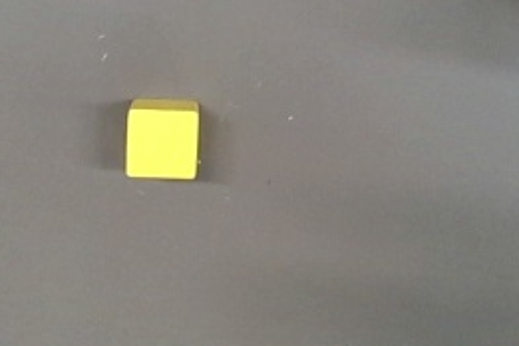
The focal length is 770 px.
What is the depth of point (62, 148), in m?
0.588
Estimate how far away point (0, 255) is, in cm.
60.1
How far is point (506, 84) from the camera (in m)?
0.574
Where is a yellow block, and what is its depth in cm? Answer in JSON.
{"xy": [162, 144], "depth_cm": 53.8}
